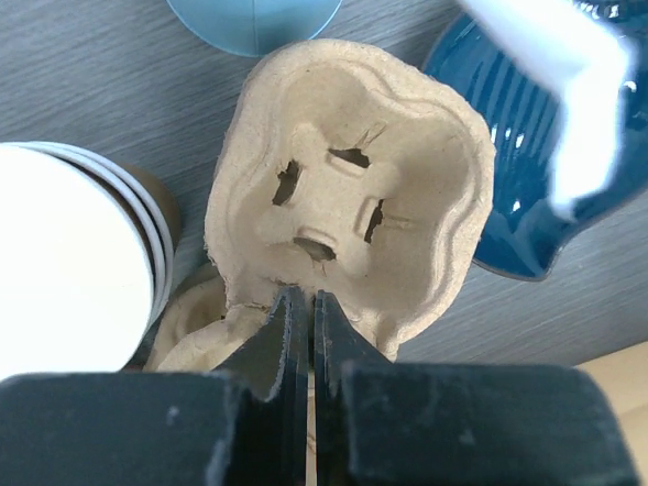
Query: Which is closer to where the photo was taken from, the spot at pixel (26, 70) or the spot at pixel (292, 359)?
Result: the spot at pixel (292, 359)
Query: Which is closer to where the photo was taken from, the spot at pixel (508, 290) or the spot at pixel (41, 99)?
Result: the spot at pixel (41, 99)
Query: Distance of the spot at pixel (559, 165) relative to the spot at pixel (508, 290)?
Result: 8.8 cm
